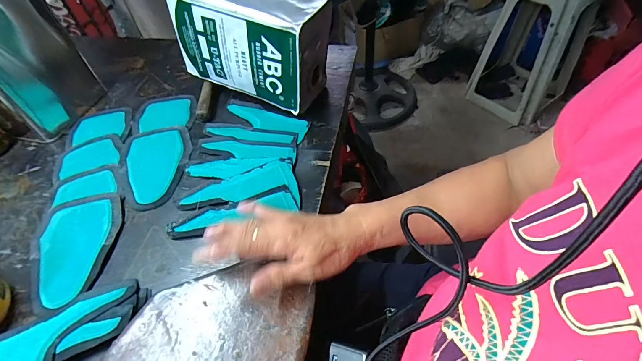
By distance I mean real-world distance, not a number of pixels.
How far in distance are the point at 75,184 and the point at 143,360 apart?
0.301 meters

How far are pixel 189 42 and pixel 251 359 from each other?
47.9 cm

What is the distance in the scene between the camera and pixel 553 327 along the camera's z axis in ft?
0.603

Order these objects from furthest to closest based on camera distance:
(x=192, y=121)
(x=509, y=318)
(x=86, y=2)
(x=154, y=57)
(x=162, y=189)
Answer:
(x=86, y=2) → (x=154, y=57) → (x=192, y=121) → (x=162, y=189) → (x=509, y=318)

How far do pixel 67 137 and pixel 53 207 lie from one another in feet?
0.565

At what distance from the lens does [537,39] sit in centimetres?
153.4

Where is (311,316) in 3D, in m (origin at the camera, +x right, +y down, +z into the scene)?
(-0.010, 0.134, 0.331)

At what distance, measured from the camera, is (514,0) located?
125.4 centimetres

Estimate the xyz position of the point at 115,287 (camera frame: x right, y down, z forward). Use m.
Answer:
(-0.231, 0.120, 0.377)

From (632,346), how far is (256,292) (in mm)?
261

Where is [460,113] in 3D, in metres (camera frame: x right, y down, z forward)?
(0.666, -0.321, 1.599)

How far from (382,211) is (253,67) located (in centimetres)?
30.7

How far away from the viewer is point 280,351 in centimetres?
31.1

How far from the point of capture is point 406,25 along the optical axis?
167.9 centimetres

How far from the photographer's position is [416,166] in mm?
1450

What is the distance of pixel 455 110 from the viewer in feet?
5.272

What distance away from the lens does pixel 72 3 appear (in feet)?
5.840

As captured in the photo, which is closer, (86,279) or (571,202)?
(571,202)

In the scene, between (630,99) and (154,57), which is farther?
(154,57)

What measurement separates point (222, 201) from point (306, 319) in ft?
0.657

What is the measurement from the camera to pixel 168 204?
45.9 centimetres

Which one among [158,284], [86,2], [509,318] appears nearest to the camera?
[509,318]

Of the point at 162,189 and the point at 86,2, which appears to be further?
the point at 86,2
